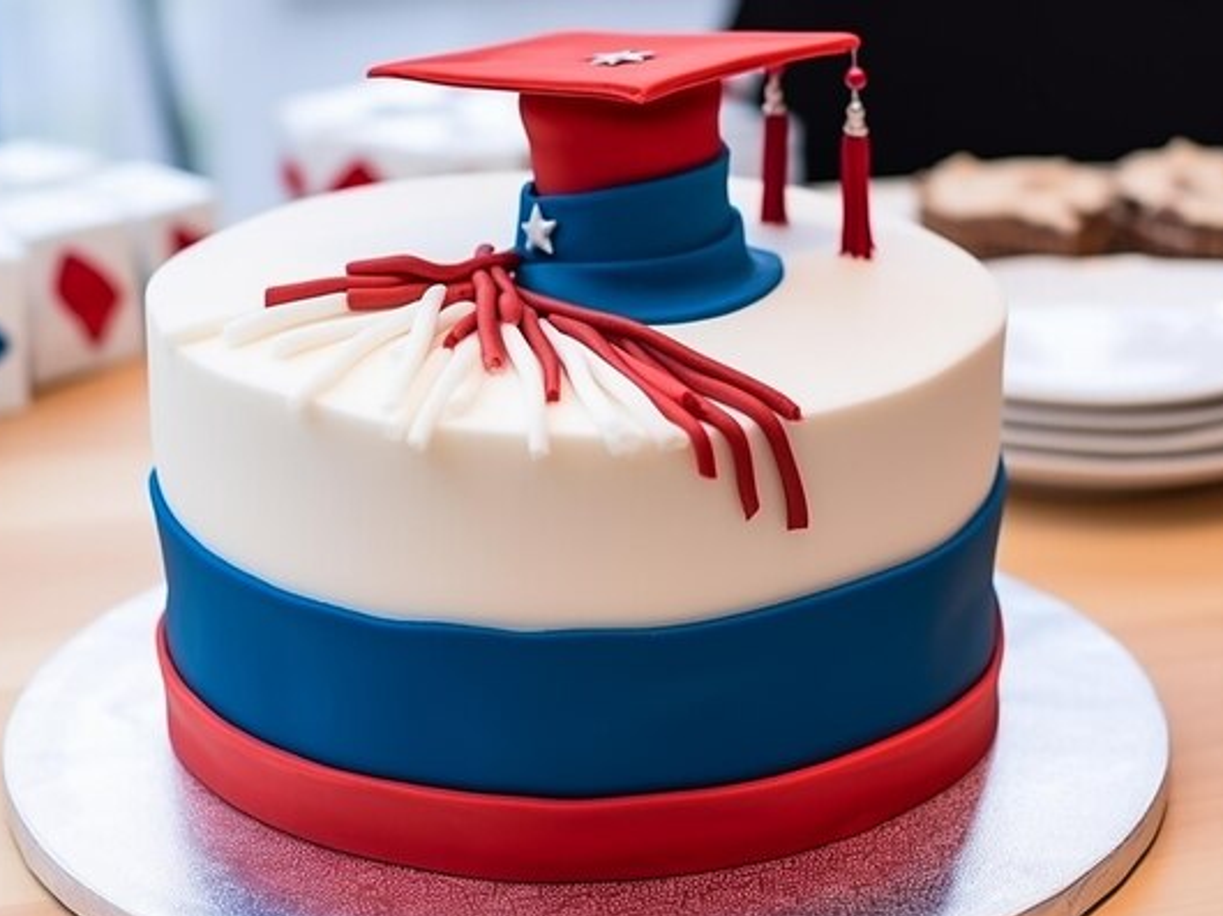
Question: Which one is more distant from the lens: the graduation cap topper @ (596, 250) or the white gift box @ (395, 134)? Use a full sentence.
Answer: Looking at the graduation cap topper @ (596, 250) and the white gift box @ (395, 134), the one further back is the white gift box.

Question: Quick one: depth of the red tassel @ (857, 171)? Use a full sentence.
Answer: Seen from the camera, the red tassel @ (857, 171) lies at a depth of 82.2 cm.

Question: Can you tell how far the blue fondant band @ (582, 677) is from the camera? Use a full sentence.
Answer: From the lens, the blue fondant band @ (582, 677) is about 73.6 cm away.

Question: Which is closer to the camera if you compare the graduation cake @ (584, 490) and the spot at pixel (1178, 72)? Use a full sentence.
Answer: Looking at the graduation cake @ (584, 490) and the spot at pixel (1178, 72), the camera sits closer to the graduation cake @ (584, 490).

Question: Given the spot at pixel (377, 529) and the spot at pixel (118, 601), return the one farther from the camera. Use a full sentence.
Answer: Of the spot at pixel (377, 529) and the spot at pixel (118, 601), the camera is farther from the spot at pixel (118, 601).

Question: In this picture, how far from the camera is the spot at pixel (578, 141)? Use a full sentence.
Answer: The distance between the lens and the spot at pixel (578, 141) is 77.8 cm.

